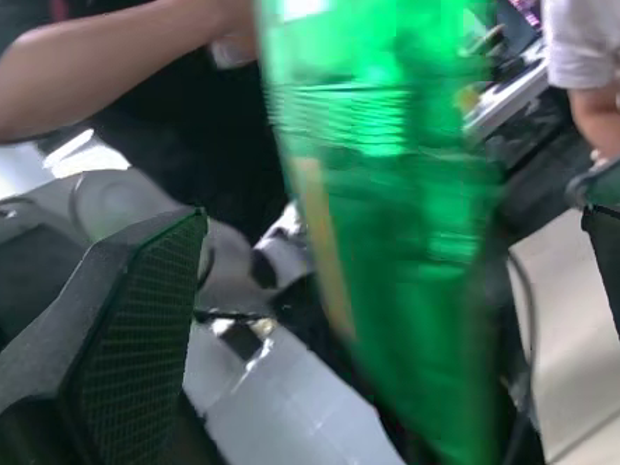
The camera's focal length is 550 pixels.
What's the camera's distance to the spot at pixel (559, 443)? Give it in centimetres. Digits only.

38.1

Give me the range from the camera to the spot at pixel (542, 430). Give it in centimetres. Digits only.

39.9

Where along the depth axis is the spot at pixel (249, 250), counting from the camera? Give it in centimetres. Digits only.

45.8

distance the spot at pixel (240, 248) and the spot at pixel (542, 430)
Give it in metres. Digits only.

0.263

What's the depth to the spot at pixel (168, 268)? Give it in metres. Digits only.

0.086

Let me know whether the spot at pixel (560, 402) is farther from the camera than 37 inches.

no

